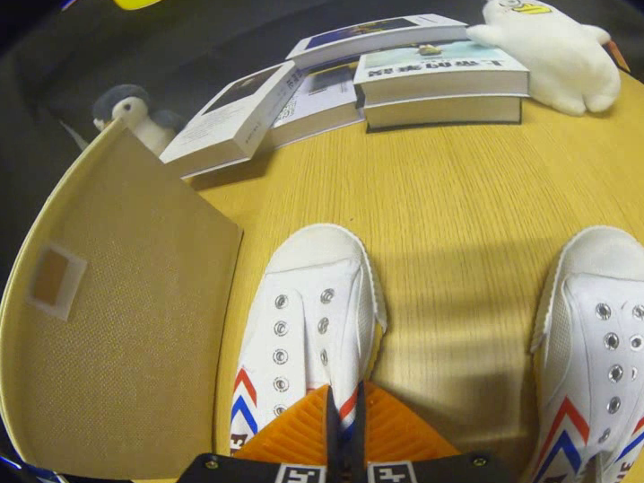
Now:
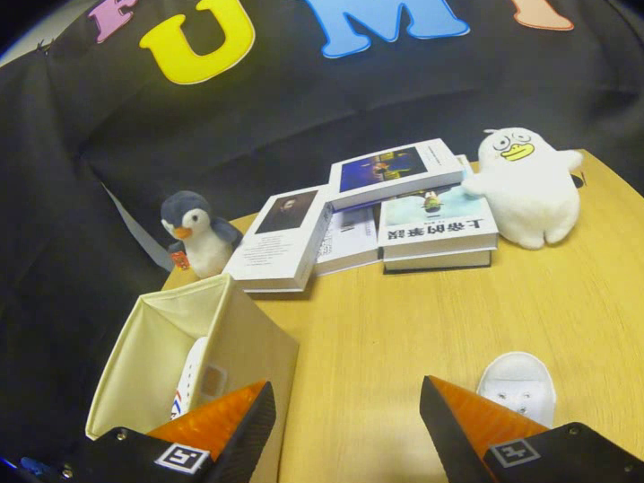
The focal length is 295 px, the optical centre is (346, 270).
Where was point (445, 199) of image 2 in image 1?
[447, 48]
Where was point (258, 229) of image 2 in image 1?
[207, 110]
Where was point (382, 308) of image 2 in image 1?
[365, 173]
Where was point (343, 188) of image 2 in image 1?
[310, 47]
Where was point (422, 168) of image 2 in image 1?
[413, 25]
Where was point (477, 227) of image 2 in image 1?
[498, 65]
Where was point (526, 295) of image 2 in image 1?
[579, 160]
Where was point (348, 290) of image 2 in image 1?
[316, 156]
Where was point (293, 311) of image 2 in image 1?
[241, 191]
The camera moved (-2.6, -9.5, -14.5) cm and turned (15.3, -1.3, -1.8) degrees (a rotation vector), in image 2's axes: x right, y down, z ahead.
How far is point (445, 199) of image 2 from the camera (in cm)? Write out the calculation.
In image 1: (447, 48)
Lens distortion: too large to triangulate
Depth ≈ 44.7 cm
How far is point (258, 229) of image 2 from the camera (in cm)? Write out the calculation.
In image 1: (207, 110)
Lens distortion: too large to triangulate
Depth ≈ 58.5 cm
